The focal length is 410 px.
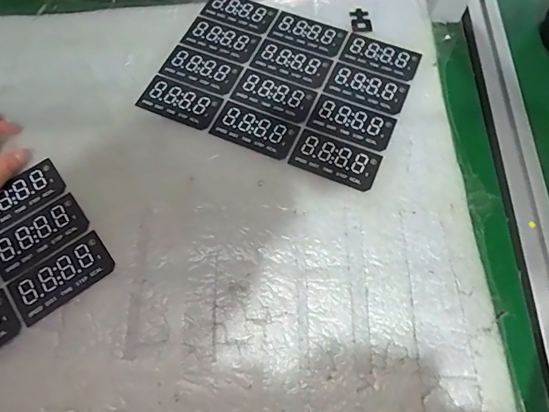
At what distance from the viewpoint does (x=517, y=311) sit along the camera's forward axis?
38.4cm

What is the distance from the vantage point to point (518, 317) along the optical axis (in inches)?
15.03

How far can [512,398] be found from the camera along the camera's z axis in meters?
0.35

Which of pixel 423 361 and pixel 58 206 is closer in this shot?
pixel 423 361

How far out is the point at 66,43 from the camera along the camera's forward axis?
50.8 cm

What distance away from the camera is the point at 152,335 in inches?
14.55

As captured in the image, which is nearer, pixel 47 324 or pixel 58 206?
pixel 47 324

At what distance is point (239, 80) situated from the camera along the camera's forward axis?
1.594 ft

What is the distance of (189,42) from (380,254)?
348 millimetres

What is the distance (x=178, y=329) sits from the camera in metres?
0.37

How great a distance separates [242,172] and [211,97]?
0.11 meters

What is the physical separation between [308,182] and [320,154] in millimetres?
35

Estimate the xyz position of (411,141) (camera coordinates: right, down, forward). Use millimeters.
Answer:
(151, -70, 448)

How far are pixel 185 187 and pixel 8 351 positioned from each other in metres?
0.22

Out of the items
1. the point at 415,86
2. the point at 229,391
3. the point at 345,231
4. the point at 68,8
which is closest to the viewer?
the point at 229,391

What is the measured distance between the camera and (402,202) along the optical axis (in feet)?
1.38

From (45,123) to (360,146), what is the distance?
0.35m

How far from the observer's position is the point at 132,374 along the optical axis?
35.7 centimetres

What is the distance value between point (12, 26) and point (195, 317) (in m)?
0.45

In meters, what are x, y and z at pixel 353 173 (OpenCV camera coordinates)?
(0.085, -0.034, 0.435)

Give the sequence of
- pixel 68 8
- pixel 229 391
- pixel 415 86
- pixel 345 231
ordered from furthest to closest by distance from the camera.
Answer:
pixel 68 8, pixel 415 86, pixel 345 231, pixel 229 391

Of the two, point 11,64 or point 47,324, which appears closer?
point 47,324

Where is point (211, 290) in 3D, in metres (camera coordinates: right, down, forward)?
(-0.060, 0.080, 0.384)
